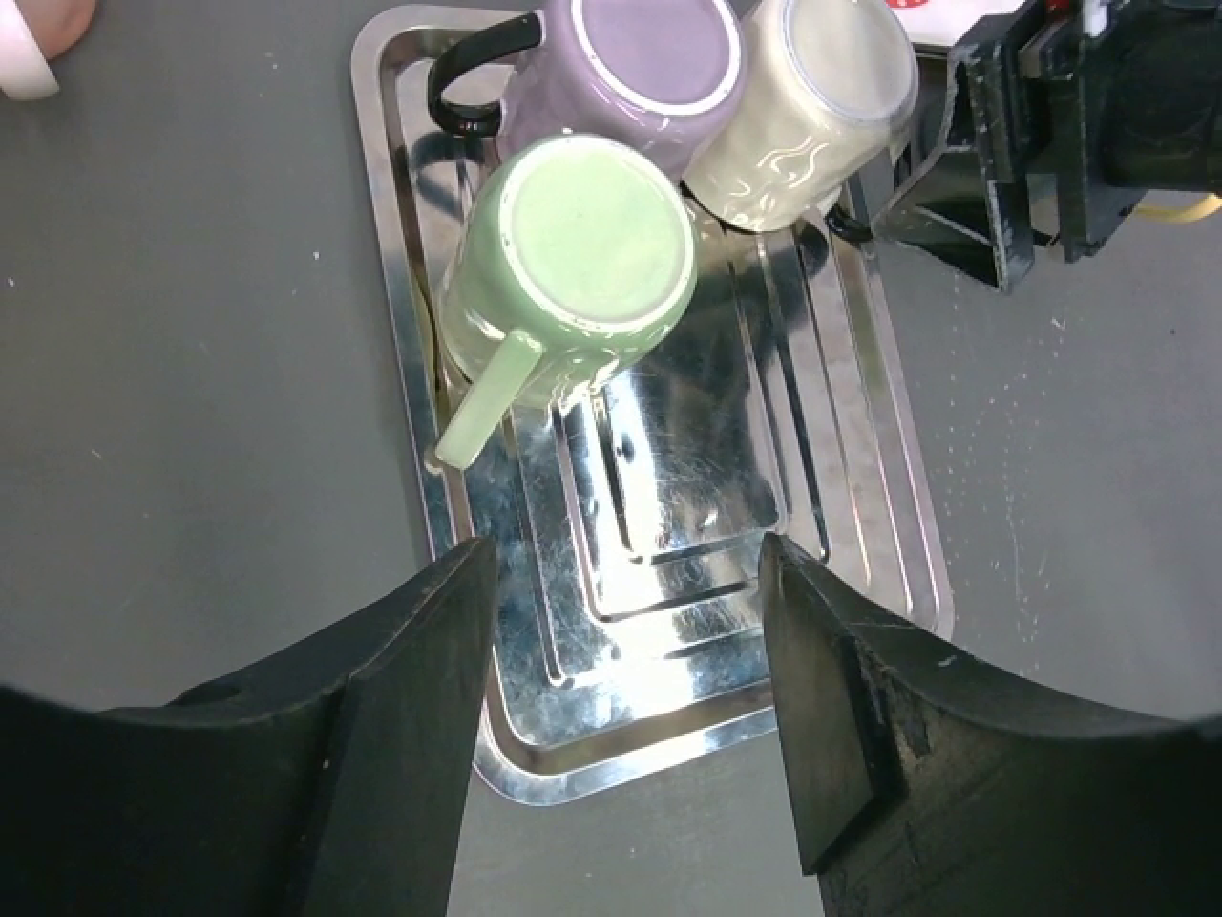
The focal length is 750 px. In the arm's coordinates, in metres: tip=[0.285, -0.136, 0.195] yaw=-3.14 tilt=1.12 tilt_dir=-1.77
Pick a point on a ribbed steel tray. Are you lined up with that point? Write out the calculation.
Ribbed steel tray: at (869, 574)
Where the gripper would land if it went straight down: (471, 588)
Error right in the image ≈ 0.205 m
Error up in the image ≈ 0.010 m
Image right, in the arm's axes = (cos(yaw), sin(yaw)) = (cos(-3.14), sin(-3.14)) = (-1.000, -0.002)
Image up, in the arm's axes = (-sin(yaw), cos(yaw)) = (0.002, -1.000)
Move = error right × image right + error up × image up = 0.205 × (-1.000, -0.002) + 0.010 × (0.002, -1.000) = (-0.205, -0.010) m
Target = tip + move = (0.285, -0.136) + (-0.205, -0.010) = (0.080, -0.146) m
Distance to move = √((-0.205)² + (-0.010)²) = 0.205 m
Lined up (within 0.02 m)? 0.205 ≥ 0.02, so no
